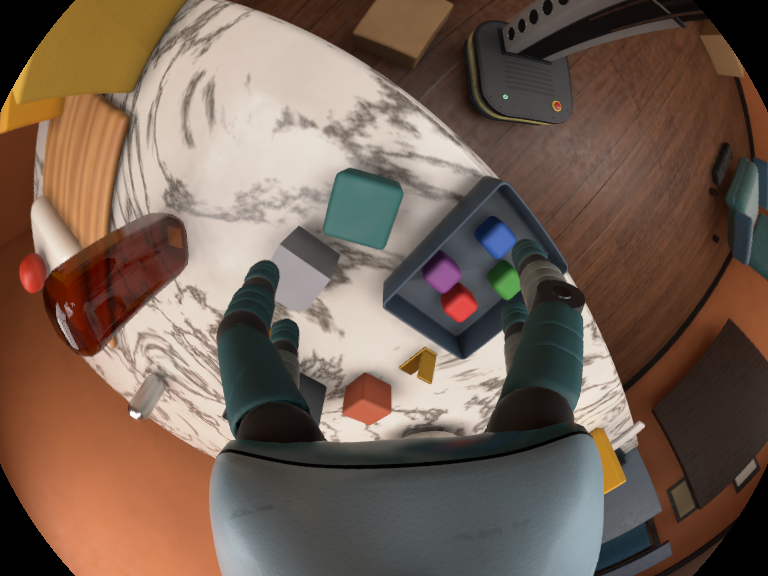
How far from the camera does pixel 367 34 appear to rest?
62.0 centimetres

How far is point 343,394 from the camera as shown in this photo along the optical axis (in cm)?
43.1

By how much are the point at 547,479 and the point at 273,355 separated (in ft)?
0.216

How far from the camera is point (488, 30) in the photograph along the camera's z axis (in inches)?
21.15

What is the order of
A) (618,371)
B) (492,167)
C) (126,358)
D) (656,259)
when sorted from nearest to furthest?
1. (126,358)
2. (492,167)
3. (656,259)
4. (618,371)

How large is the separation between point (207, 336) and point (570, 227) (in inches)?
65.61

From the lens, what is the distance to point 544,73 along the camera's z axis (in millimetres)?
600

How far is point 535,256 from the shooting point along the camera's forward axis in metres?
0.093

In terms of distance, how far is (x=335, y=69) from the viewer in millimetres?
186

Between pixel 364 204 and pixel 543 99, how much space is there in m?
1.035

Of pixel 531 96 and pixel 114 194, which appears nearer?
pixel 114 194

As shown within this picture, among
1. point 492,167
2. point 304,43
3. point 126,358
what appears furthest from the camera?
point 492,167

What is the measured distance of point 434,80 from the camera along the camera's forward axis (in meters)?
0.849

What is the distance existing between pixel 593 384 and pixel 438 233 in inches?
23.05

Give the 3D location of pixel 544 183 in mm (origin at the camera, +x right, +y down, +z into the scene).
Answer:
(833, -543, 1062)

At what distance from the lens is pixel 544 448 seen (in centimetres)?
2.7

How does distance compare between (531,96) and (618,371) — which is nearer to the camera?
(531,96)

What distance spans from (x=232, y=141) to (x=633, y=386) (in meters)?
4.122

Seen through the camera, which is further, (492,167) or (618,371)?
(618,371)

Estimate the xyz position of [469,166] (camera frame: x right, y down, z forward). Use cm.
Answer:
(9.0, -12.8, 23.8)

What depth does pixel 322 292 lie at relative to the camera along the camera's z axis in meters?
0.320

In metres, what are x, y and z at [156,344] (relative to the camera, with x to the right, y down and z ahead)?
(-0.508, 0.126, 0.398)

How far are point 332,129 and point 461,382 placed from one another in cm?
42.2
